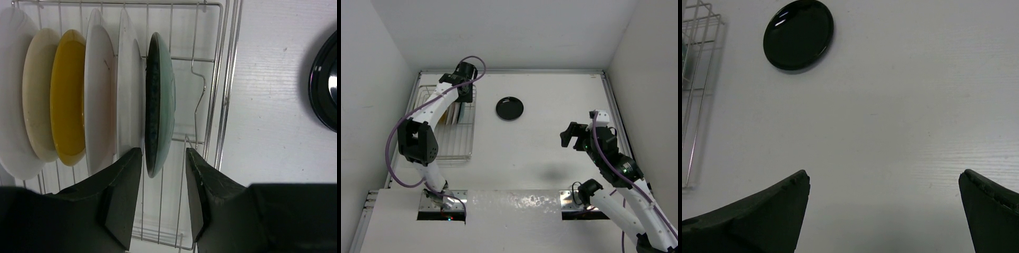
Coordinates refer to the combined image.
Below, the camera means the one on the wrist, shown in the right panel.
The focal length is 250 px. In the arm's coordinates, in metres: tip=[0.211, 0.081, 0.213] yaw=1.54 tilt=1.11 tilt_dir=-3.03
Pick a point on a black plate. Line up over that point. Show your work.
Black plate: pixel (798, 33)
Spot straight below the gripper: (922, 192)
Error right in the image ~ -0.219 m
Error up in the image ~ 0.299 m
Image right, in the arm's axes = (cos(yaw), sin(yaw)) = (cos(1.54), sin(1.54)) = (0.031, 1.000)
Image up, in the arm's axes = (-sin(yaw), cos(yaw)) = (-1.000, 0.031)
Move = error right * image right + error up * image up = -0.219 * (0.031, 1.000) + 0.299 * (-1.000, 0.031) = (-0.306, -0.210) m
Goal = tip + move = (0.211, 0.081) + (-0.306, -0.210) = (-0.095, -0.129) m
Length of the move = sqrt((-0.306)**2 + (-0.210)**2) = 0.371 m
Lined up before moving (within 0.02 m)? 0.371 >= 0.02, so no
